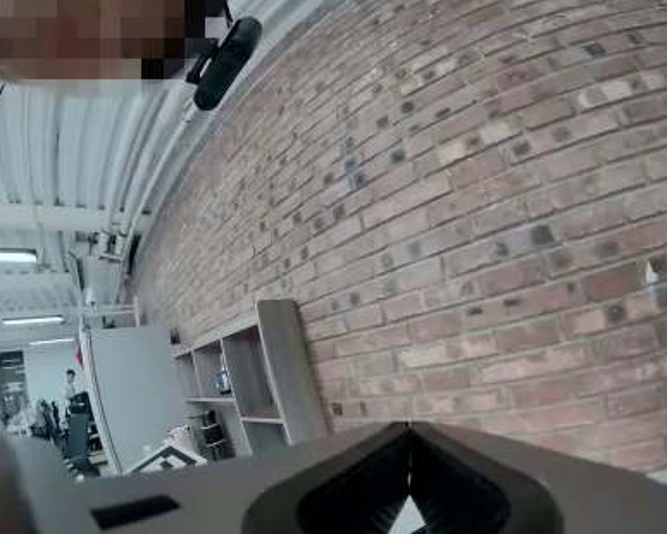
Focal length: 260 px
please estimate depth for pixel (x=354, y=331)

approx. 25.8 inches

How far into the scene is pixel (x=231, y=216), counting from the camera?

approx. 45.3 inches

depth of pixel (x=317, y=97)

approx. 32.4 inches

In terms of distance to the camera, which is greater: pixel (x=502, y=467) or pixel (x=264, y=197)?

pixel (x=264, y=197)

Taking 40 inches as the threshold, is pixel (x=454, y=393) beyond it from the camera?

no

Report the depth value at pixel (x=571, y=130).

approx. 13.1 inches

Distance of pixel (x=454, y=393) relative to pixel (x=571, y=130)?

approx. 23.1 inches

